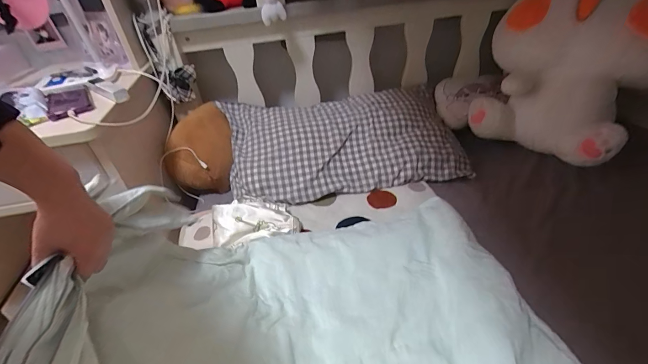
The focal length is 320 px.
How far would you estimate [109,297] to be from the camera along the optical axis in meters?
0.448

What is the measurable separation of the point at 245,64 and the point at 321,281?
73.7 cm

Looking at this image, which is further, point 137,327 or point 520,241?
point 520,241

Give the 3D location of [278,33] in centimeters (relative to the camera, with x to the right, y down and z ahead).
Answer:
(-13.1, -43.0, 93.6)

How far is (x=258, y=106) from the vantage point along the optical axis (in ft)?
3.650

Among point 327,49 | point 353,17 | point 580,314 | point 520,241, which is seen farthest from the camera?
point 327,49

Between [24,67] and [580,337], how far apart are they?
5.183 ft

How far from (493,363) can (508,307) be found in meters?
0.097

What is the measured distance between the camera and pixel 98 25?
902 millimetres

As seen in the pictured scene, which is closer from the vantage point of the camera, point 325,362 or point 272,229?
point 325,362

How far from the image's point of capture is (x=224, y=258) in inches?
25.86

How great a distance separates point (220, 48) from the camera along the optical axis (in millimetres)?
1011

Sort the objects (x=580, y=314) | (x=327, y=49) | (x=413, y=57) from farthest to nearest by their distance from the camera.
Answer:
(x=413, y=57), (x=327, y=49), (x=580, y=314)

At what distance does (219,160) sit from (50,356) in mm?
653

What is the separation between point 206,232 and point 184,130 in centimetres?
31.3

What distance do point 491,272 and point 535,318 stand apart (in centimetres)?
10.0

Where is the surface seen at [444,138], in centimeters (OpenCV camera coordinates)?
(36.1, -13.1, 97.4)

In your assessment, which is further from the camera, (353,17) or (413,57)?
(413,57)

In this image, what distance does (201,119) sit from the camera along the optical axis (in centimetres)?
95.2

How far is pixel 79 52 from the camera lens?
3.360ft

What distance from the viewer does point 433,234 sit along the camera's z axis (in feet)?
2.294

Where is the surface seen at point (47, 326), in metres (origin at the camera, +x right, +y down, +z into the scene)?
(-0.294, 0.154, 0.345)

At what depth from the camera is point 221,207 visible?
826mm
